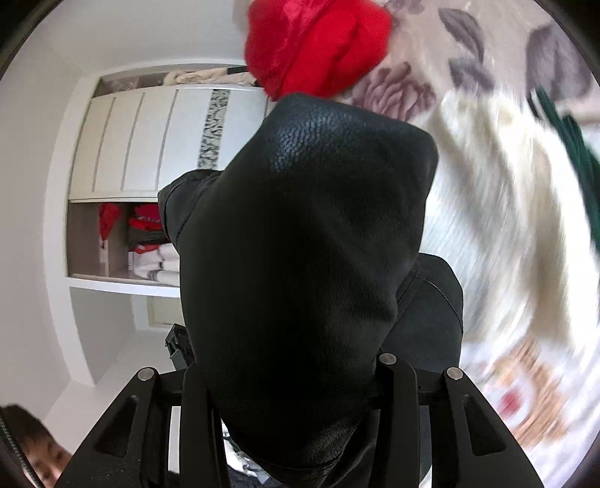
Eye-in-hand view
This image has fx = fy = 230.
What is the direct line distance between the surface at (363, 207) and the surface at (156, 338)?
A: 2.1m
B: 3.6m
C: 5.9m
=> B
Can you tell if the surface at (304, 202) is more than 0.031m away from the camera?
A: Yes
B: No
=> A
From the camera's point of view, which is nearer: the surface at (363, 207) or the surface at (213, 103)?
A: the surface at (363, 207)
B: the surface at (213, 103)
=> A
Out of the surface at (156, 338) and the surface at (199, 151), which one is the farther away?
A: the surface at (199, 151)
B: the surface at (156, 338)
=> B
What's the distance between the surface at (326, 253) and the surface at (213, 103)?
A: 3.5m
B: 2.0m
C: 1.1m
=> B
